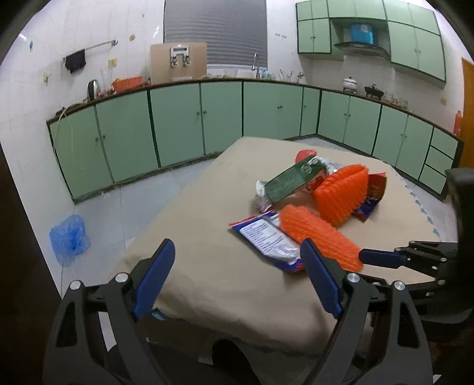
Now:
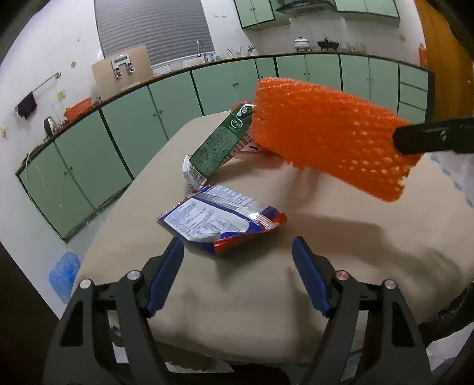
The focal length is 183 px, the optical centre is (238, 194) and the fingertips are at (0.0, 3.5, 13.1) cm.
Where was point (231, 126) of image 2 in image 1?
[301, 170]
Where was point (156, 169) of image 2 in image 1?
[218, 181]
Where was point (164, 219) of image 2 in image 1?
[239, 229]
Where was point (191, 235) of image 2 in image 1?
[267, 251]
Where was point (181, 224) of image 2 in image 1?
[257, 240]
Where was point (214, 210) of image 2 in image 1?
[284, 236]
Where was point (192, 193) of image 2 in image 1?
[259, 213]
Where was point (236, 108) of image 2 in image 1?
[308, 157]
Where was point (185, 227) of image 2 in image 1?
[261, 243]
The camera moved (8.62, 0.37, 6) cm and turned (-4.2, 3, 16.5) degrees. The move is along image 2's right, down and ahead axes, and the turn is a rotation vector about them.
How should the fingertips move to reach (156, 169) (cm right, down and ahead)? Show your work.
Same point in image 1: (218, 181)
Lens distortion: too large to triangulate
Depth by eye ≈ 32.7 cm
Right of the camera ≈ -15.9 cm
Down from the camera ≈ -4.7 cm
From the fingertips = (right, down, depth) − fingertips = (-15.9, -4.7, 32.7) − (0.0, 3.5, 13.1) = (-15.9, -8.2, 19.6) cm
Between the fingers? no
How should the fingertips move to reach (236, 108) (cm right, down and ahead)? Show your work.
Same point in image 1: (308, 157)
Lens distortion: too large to triangulate
Depth by eye ≈ 22.4 cm
Right of the camera ≈ -0.2 cm
Down from the camera ≈ -11.3 cm
From the fingertips = (right, down, depth) − fingertips = (-0.2, -11.3, 22.4) − (0.0, 3.5, 13.1) = (-0.2, -14.8, 9.3) cm
Between the fingers? no
